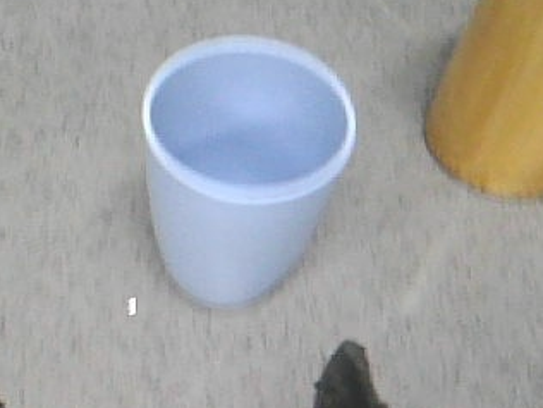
camera depth of the blue cup seen at 250,117: 351 mm
the blue cup seen at 250,117 width: 72 mm
length of the blue cup seen at 250,117: 110 mm
